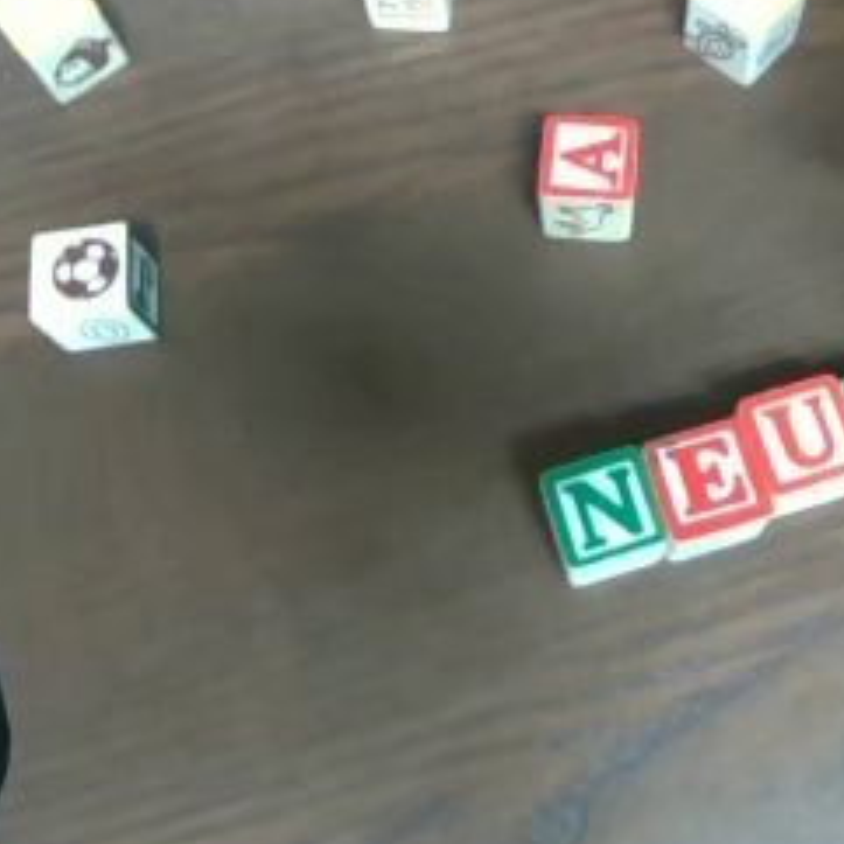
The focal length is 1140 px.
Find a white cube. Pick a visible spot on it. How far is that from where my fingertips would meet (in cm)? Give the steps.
Where the fingertips would meet: at (529, 698), depth ≈ 9.5 cm
White cube: at (89, 285), depth ≈ 34.6 cm
Ahead = object depth - fingertip depth = 34.6 - 9.5 = 25.1 cm
Right of the fingertips ≈ -13.7 cm
Down from the fingertips ≈ -3.7 cm
Total distance = √(ahead² + right² + down²) = √(25.1² + (-13.7)² + (-3.7)²) = 28.8 cm
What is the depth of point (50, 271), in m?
0.349
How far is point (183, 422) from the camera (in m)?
0.361
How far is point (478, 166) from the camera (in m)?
0.393
